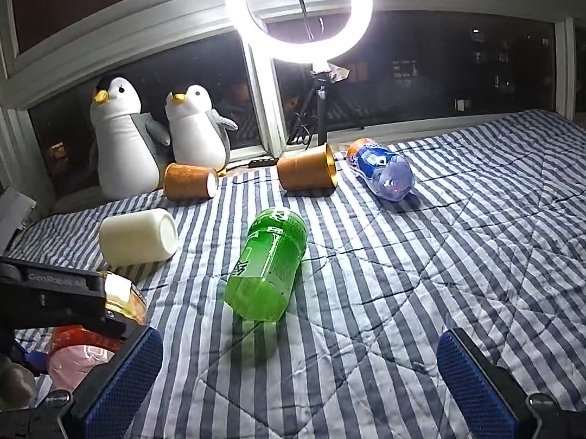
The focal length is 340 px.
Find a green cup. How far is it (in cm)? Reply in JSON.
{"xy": [267, 272], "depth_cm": 29.3}
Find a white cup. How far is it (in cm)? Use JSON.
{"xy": [137, 237], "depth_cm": 41.1}
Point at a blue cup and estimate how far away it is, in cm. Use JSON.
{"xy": [34, 360], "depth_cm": 19.7}
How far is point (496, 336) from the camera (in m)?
0.243
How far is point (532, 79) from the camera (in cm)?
73.8
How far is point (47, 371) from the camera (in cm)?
20.3
